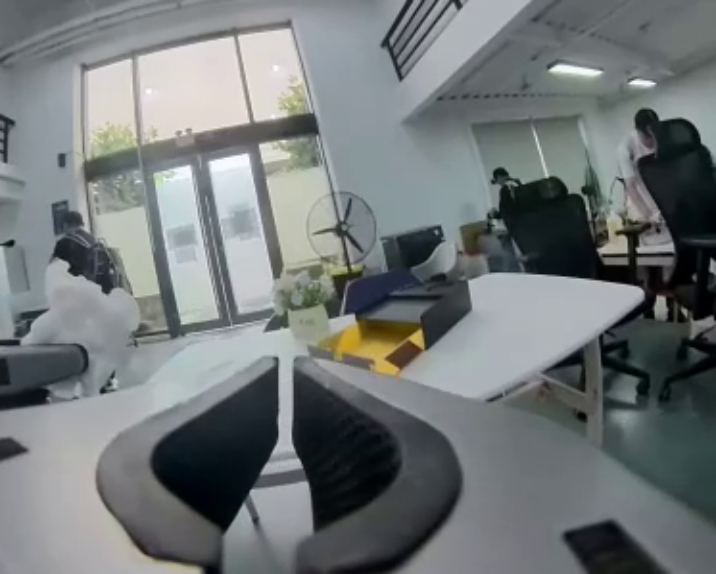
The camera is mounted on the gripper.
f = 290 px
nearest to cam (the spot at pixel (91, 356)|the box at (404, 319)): the spot at pixel (91, 356)
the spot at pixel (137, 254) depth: 124 inches
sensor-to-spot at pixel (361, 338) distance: 30 inches
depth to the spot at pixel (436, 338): 27 inches
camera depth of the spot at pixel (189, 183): 127 inches
